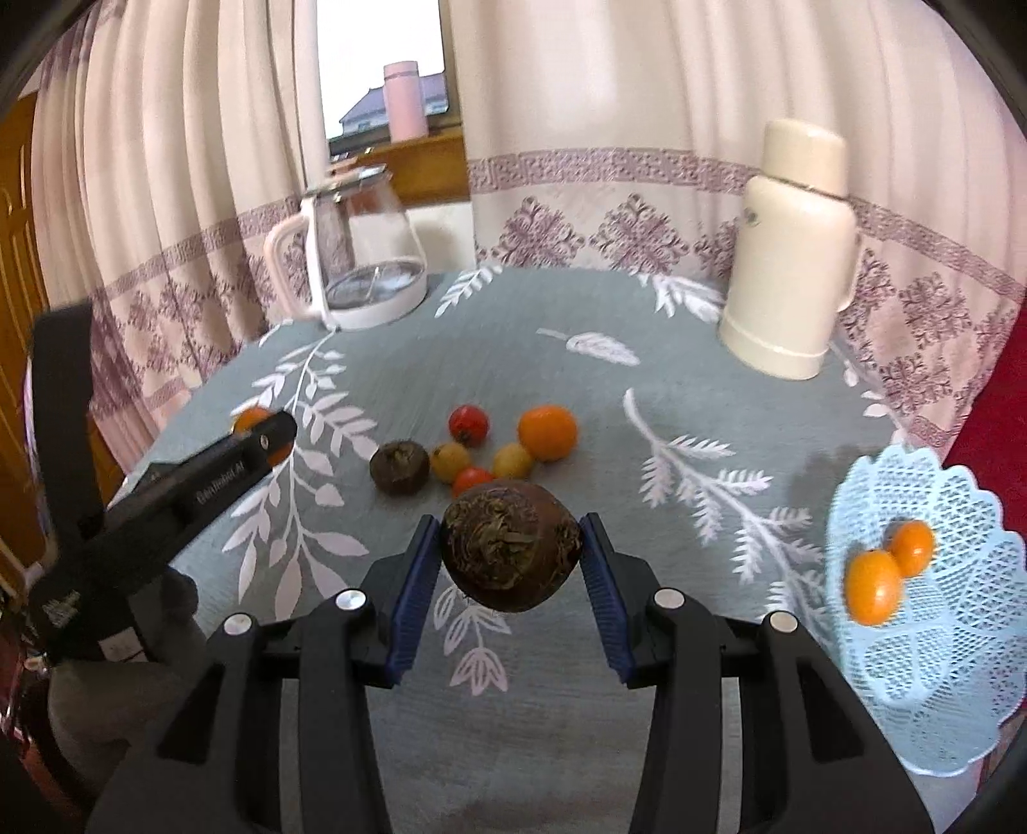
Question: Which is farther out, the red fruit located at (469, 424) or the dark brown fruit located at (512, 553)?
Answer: red fruit

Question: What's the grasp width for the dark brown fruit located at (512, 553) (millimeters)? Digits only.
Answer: 39

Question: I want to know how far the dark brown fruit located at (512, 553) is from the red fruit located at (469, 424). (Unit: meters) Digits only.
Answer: 0.177

